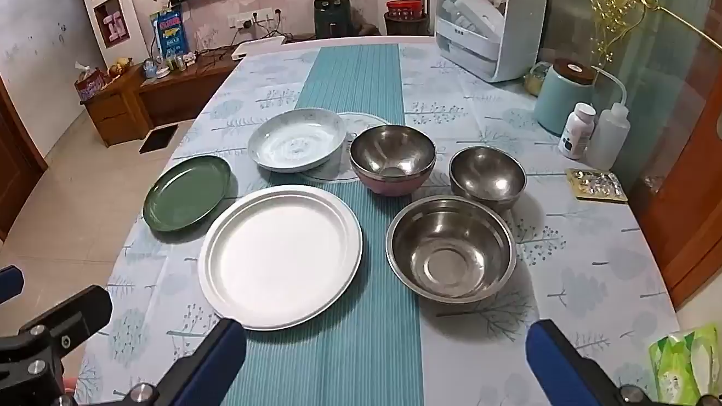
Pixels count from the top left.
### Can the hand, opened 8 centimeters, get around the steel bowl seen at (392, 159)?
No

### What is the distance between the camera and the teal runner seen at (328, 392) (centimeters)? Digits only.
31.7

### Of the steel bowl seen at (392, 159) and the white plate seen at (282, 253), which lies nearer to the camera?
white plate

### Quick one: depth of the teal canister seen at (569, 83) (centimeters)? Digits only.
50.7

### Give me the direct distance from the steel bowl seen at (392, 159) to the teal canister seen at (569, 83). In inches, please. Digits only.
14.3

